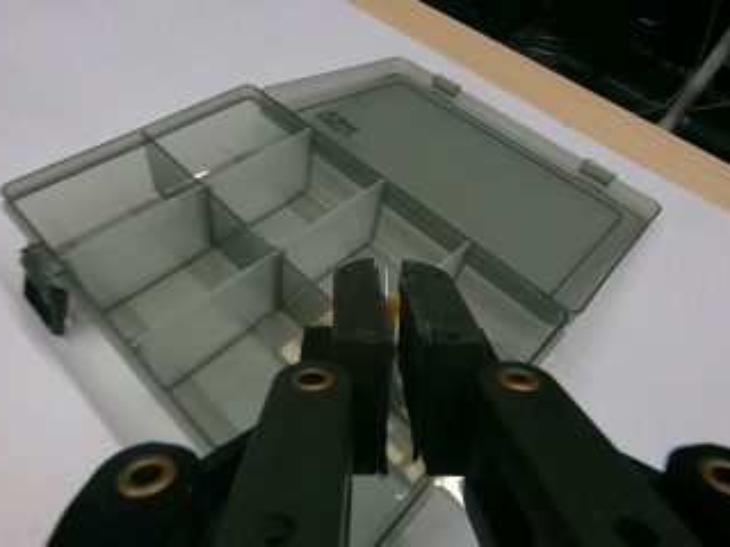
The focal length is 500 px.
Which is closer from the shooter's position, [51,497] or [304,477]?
[304,477]

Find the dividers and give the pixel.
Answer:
[206, 245]

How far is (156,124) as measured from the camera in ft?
0.749

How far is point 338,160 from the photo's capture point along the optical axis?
24.4cm

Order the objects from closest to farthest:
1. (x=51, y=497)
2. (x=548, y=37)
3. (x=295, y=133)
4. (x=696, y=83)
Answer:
(x=51, y=497), (x=295, y=133), (x=696, y=83), (x=548, y=37)

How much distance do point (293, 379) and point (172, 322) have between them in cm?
11.1

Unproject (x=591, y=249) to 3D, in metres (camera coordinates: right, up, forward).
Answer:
(0.122, 0.013, 0.272)

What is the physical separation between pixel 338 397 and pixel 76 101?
0.313 metres

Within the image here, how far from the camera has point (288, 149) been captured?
238 millimetres

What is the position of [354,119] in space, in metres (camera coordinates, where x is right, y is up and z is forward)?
(-0.007, 0.095, 0.305)

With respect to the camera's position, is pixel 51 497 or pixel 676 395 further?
pixel 676 395

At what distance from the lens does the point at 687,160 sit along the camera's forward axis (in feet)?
1.250

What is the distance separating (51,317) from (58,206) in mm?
51

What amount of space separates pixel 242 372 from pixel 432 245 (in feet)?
0.344

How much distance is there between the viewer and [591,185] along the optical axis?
0.999 ft

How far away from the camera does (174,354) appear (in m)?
0.181

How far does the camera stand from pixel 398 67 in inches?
13.77

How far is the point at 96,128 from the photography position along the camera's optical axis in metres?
0.284
